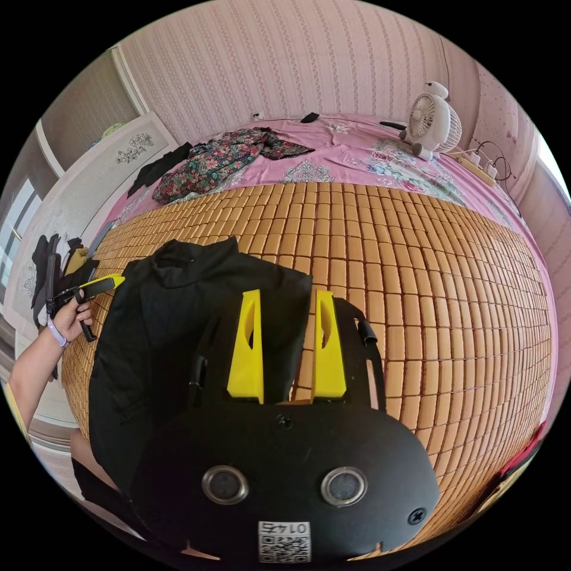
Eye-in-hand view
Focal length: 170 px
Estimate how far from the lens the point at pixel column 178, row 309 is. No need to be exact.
around 254 millimeters

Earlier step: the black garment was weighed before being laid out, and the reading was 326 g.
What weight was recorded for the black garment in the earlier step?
326 g

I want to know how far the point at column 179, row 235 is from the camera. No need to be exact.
around 361 millimeters

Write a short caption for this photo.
A gripper with yellow jaws reaches over a black garment laid out on a bed.

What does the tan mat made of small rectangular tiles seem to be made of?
Bamboo or wood

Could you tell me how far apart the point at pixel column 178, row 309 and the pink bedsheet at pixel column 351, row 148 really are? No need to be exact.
around 687 millimeters

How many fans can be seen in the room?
One

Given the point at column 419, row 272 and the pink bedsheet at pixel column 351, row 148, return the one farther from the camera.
the pink bedsheet at pixel column 351, row 148

